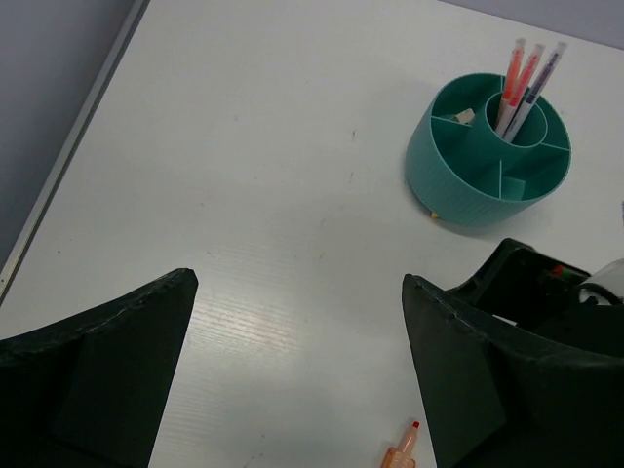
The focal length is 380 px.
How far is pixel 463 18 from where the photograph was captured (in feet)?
1.814

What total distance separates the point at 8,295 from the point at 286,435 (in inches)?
11.67

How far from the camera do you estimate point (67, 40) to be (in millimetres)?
443

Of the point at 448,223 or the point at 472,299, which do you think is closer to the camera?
the point at 472,299

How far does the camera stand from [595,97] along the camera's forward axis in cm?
53.2

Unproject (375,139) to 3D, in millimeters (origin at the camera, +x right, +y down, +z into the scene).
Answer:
(78, -119, 466)

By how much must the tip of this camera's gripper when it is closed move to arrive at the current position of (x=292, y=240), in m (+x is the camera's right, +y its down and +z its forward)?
(-0.016, -0.014, 0.264)

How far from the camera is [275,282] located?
0.397 m

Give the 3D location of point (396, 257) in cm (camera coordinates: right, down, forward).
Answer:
(9.2, 2.2, 42.0)

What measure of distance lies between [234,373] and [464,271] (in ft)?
0.877

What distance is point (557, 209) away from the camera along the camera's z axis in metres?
0.465

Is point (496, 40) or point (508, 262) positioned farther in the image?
point (496, 40)

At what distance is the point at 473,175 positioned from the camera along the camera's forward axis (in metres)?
0.397

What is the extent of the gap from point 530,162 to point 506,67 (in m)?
0.209

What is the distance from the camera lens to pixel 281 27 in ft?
1.661

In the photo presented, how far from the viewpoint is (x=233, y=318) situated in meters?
0.381

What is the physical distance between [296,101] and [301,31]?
0.375 feet

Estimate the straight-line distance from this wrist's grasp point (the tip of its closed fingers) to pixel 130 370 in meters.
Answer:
0.068

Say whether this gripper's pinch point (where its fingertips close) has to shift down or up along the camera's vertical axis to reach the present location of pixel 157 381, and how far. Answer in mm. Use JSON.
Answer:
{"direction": "down", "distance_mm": 27}

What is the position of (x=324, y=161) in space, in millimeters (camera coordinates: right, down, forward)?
(14, -89, 449)

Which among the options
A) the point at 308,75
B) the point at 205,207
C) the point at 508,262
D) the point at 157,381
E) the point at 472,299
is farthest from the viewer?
the point at 308,75

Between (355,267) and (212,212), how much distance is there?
6.51 inches

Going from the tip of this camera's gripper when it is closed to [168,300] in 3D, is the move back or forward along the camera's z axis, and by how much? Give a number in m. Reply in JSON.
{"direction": "back", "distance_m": 0.026}

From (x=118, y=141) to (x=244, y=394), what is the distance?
1.002ft

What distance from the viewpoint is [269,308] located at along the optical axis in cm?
38.7

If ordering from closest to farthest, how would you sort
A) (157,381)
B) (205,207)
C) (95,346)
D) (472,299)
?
1. (95,346)
2. (157,381)
3. (472,299)
4. (205,207)
